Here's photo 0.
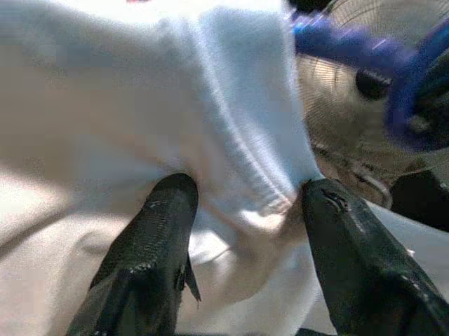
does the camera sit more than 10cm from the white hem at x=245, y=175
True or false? false
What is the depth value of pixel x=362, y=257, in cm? 6.2
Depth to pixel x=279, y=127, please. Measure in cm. 7.9
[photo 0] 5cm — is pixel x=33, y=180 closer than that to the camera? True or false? false
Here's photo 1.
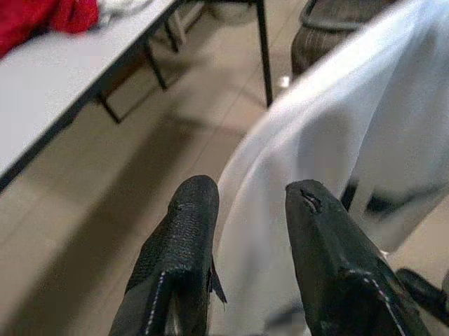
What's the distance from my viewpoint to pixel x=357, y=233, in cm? 6.5
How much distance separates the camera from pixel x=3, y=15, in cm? 48.2
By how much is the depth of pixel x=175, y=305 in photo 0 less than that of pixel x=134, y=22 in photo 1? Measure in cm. 38.6
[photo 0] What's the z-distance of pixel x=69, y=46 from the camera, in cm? 6.0
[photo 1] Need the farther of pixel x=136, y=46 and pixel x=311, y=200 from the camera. pixel x=136, y=46
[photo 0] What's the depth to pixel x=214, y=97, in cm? 6.9
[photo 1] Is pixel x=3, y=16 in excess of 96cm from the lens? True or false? false
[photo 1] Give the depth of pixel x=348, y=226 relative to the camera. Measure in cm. 6.7
